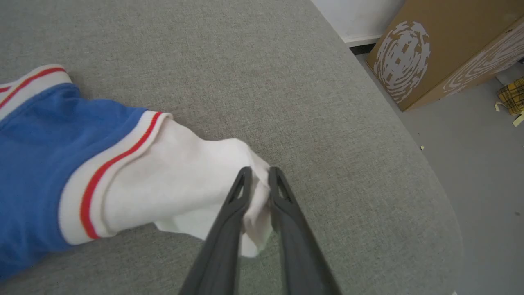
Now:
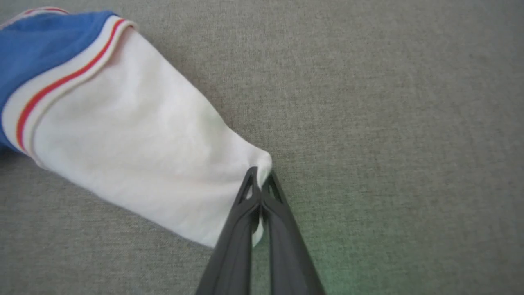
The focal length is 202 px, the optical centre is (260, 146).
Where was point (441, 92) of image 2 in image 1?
[212, 106]
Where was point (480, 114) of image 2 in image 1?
[244, 118]
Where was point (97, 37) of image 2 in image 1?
moved
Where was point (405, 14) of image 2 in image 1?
[193, 44]
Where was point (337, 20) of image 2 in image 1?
[127, 58]
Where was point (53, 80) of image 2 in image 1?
moved
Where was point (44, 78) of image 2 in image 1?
moved
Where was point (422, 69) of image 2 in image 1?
[198, 90]
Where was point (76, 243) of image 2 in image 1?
out of view
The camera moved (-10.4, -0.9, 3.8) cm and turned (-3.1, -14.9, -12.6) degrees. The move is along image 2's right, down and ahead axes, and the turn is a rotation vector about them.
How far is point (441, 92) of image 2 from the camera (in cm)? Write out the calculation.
Same point in image 1: (212, 106)
Lens distortion: too large to triangulate
Depth ≈ 12.6 cm
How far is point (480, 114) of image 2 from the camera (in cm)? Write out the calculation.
Same point in image 1: (244, 118)
Lens distortion: too large to triangulate
Depth ≈ 12.1 cm
